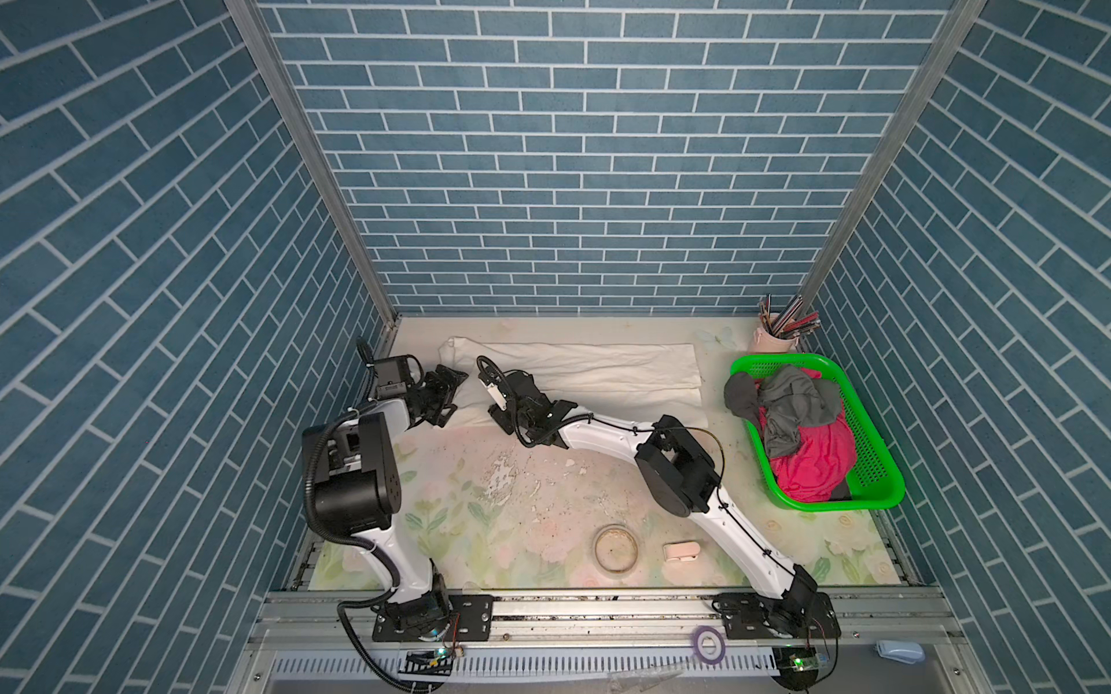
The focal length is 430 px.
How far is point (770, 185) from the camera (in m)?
0.971
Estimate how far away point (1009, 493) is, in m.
0.655
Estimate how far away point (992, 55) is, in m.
0.692
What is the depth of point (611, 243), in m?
1.087
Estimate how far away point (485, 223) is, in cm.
104.1
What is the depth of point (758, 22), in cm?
73.3
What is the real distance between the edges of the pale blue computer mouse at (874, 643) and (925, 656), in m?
0.070
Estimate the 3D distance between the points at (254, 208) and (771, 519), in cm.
114.1
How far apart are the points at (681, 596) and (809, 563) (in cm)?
26.1
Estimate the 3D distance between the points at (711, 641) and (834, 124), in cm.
101.5
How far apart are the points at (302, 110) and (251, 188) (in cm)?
21.4
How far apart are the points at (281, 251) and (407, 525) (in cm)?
59.2
